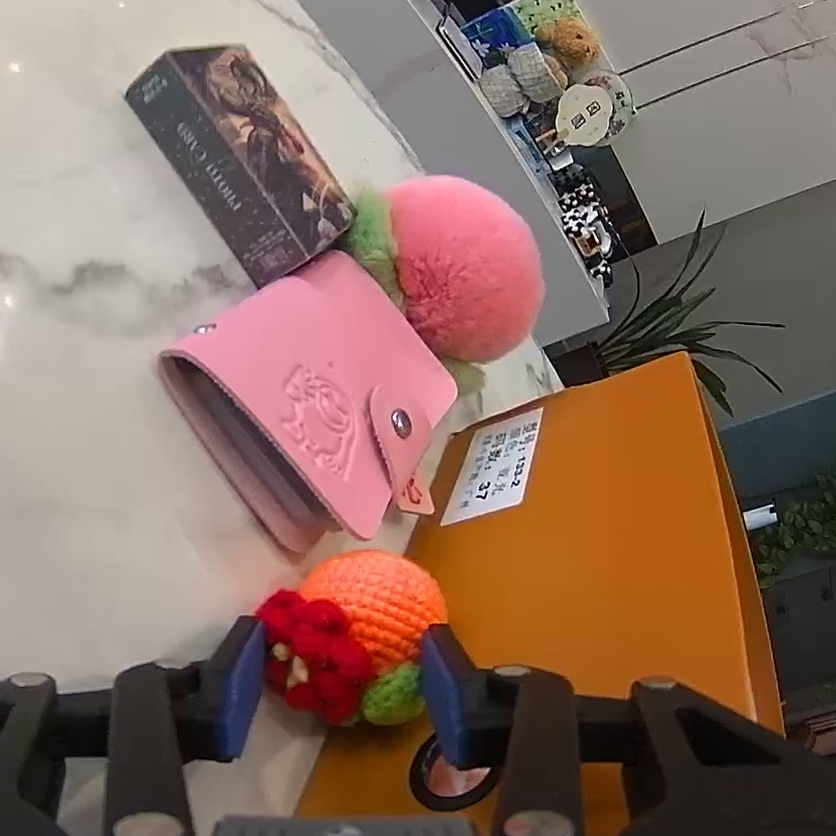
**Question:** Suppose I mirror this picture across its vertical axis. Would the orange box located at [597, 556] then appear on the left or right?
**Answer:** Left

**Question:** If the camera panned right, would the orange box located at [597, 556]'s distance from the centre of the view grow?
**Answer:** No

**Question:** Which should a helper touch first if told to work through the objects from left to right in this photo, the pink fluffy peach plush or the pink card wallet?
**Answer:** The pink card wallet

**Question:** Which edge of the image, left or right, should be trimmed inward to remove the pink fluffy peach plush while keeping the pink card wallet?
**Answer:** Right

